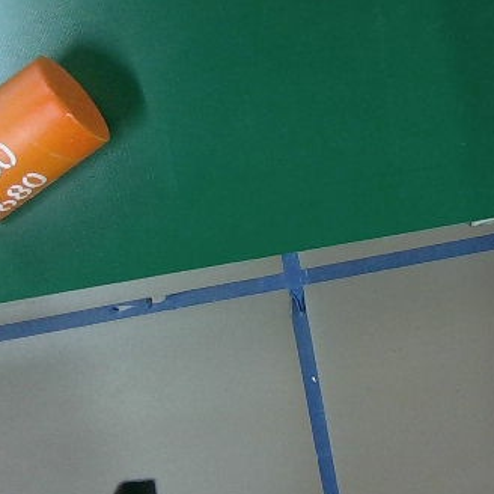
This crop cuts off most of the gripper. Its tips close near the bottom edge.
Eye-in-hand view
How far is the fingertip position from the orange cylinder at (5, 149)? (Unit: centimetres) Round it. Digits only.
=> 23
